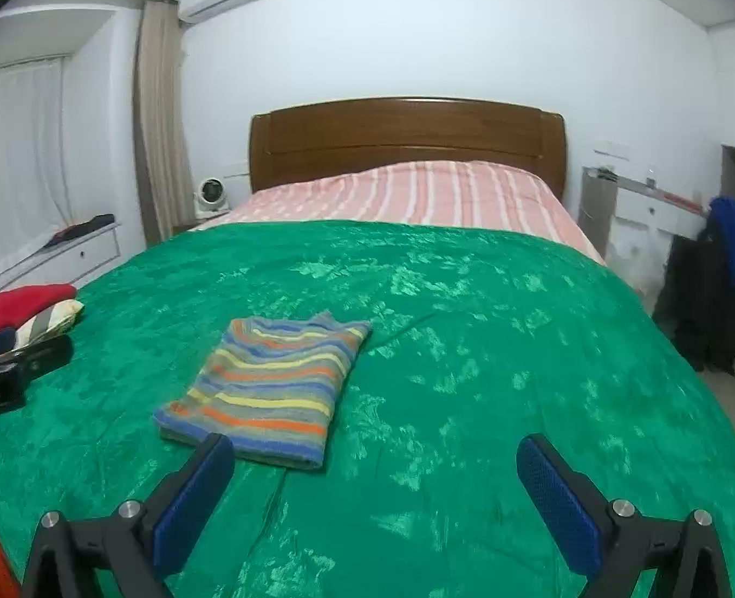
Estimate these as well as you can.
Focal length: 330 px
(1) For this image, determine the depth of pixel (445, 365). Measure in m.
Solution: 0.386
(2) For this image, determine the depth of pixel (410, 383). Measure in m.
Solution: 0.360
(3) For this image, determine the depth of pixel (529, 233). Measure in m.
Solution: 1.095
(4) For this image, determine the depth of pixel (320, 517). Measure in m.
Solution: 0.213
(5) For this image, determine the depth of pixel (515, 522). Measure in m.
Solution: 0.196
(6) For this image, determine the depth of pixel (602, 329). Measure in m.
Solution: 0.437
